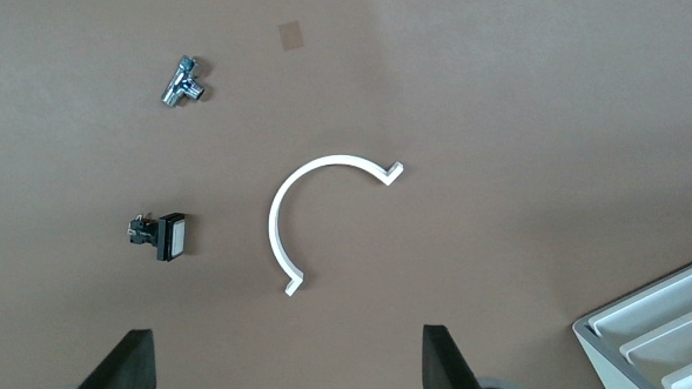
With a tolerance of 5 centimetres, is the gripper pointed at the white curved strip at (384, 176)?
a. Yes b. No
b

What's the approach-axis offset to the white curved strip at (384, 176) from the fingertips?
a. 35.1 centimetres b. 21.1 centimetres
a

